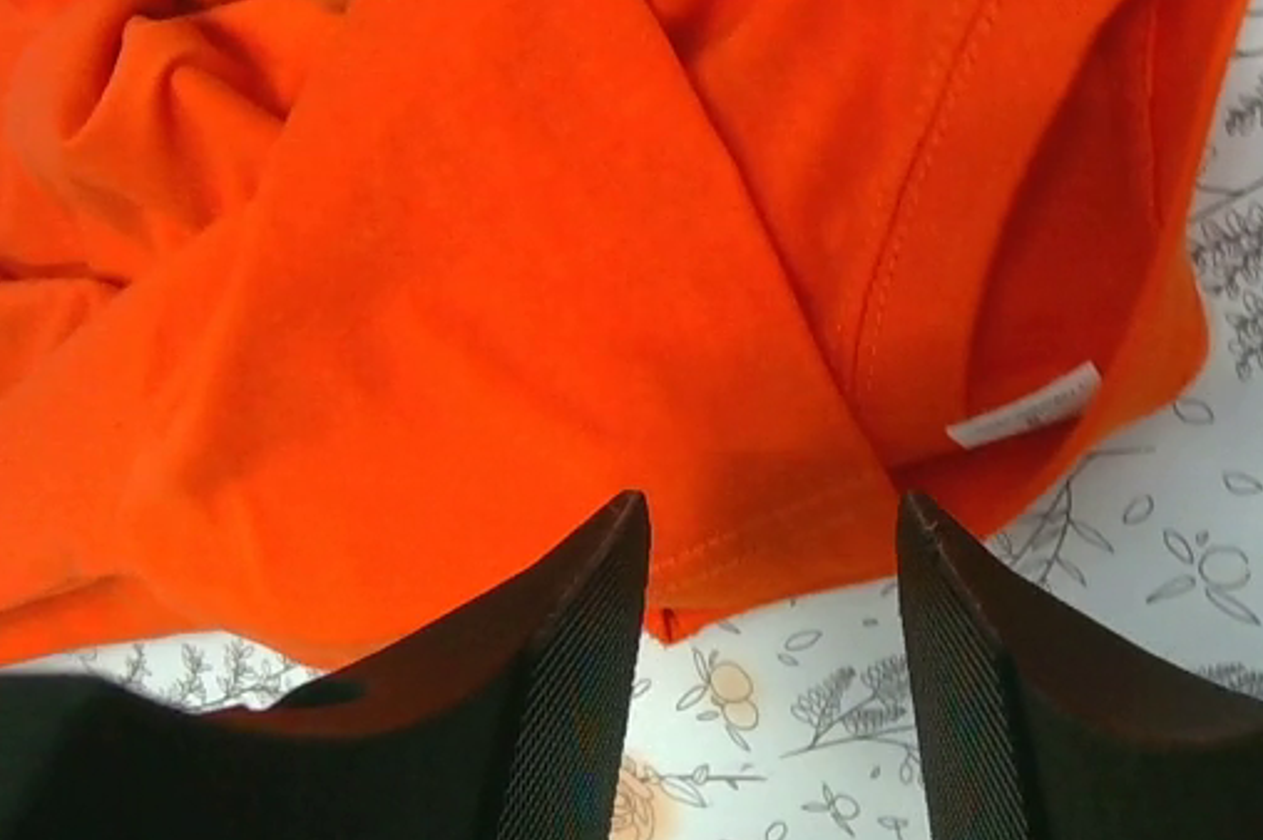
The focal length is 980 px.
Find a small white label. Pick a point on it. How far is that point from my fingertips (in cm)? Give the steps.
Where the fingertips would meet: at (770, 512), depth ≈ 14.9 cm
Small white label: at (1023, 406), depth ≈ 15.8 cm
Forward = object depth - fingertip depth = 15.8 - 14.9 = 0.9 cm
Right of the fingertips ≈ 4.1 cm
Down from the fingertips ≈ -1.6 cm
Distance = √(forward² + right² + down²) = √(0.9² + 4.1² + (-1.6)²) = 4.5 cm
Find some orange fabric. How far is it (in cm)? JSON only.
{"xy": [605, 202], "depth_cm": 17.4}
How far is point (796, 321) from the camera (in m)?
0.16
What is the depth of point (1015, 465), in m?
0.17
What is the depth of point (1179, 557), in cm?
17.6
